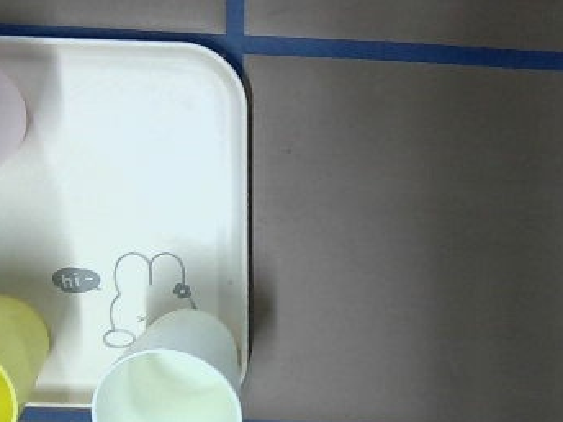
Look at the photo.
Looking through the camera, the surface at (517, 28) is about 41.4 centimetres away.
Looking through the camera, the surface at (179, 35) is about 42.2 centimetres away.
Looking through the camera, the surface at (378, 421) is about 47.8 centimetres away.
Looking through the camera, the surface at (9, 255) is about 45.7 centimetres away.
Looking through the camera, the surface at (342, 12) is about 41.5 centimetres away.
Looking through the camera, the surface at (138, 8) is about 41.9 centimetres away.
